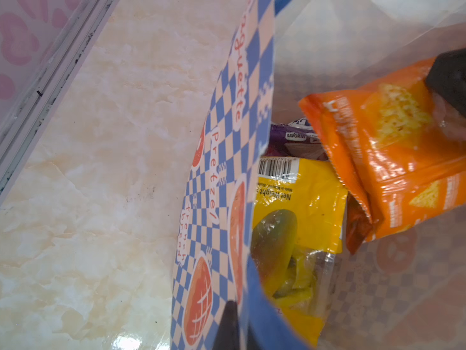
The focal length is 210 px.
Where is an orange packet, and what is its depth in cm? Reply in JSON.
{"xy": [415, 163], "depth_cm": 12.3}
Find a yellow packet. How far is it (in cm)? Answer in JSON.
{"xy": [300, 200], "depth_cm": 17.1}
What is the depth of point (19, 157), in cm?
30.9
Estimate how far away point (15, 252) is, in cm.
27.0
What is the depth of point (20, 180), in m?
0.287
